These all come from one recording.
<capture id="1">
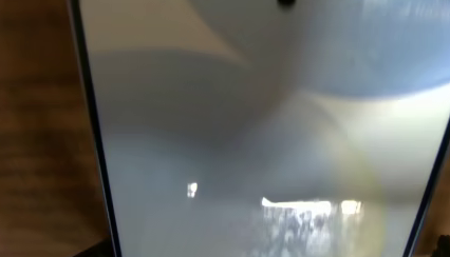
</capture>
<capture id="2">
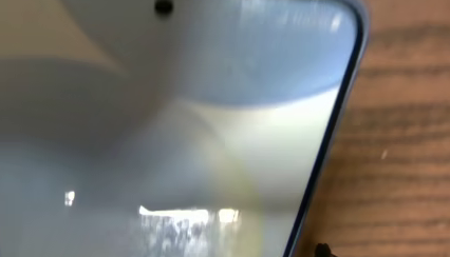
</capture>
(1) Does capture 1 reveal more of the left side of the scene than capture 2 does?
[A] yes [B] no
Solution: [A]
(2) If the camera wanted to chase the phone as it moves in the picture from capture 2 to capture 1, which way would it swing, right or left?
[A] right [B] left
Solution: [A]
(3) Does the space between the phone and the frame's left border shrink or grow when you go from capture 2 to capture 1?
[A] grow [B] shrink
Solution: [A]
